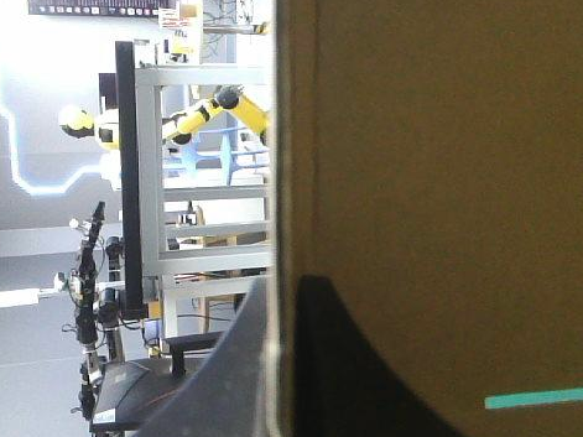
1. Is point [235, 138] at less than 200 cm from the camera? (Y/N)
N
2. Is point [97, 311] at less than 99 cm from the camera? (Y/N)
N
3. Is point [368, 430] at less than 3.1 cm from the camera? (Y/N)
N
